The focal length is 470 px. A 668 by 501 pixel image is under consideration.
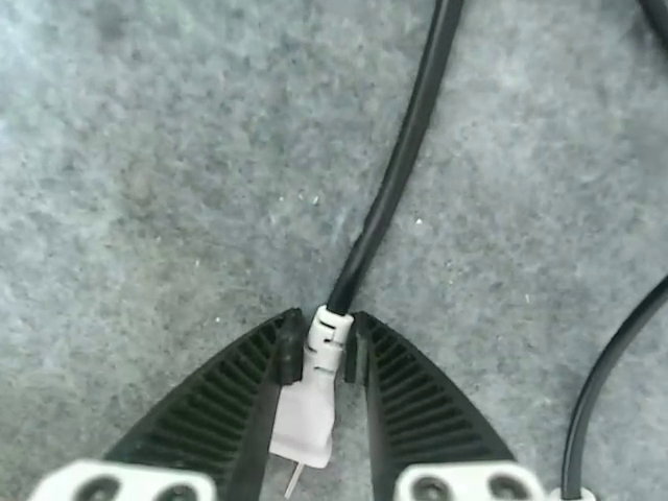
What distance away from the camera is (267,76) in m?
0.10

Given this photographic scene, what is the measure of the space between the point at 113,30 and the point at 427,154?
0.245 feet

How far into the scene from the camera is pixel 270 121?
10.7cm

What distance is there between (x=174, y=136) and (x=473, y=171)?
6.9 centimetres

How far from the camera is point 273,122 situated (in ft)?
0.35

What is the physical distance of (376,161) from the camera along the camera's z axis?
0.11 m

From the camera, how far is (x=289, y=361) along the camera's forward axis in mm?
110

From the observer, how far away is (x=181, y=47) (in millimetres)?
104

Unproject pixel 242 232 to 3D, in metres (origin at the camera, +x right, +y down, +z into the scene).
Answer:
(-0.025, -0.005, 0.115)

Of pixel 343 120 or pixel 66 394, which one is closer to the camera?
pixel 343 120

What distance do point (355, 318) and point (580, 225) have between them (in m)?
0.06

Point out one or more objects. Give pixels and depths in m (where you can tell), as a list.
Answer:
- black cord [401, 158]
- small white plug [312, 402]: 0.121 m

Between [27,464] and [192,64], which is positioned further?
[27,464]

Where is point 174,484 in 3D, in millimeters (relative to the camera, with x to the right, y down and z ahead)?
(-25, 35, 71)

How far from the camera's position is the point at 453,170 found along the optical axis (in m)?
0.11

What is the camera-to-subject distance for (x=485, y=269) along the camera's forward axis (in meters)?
0.12

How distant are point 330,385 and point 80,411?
0.235ft
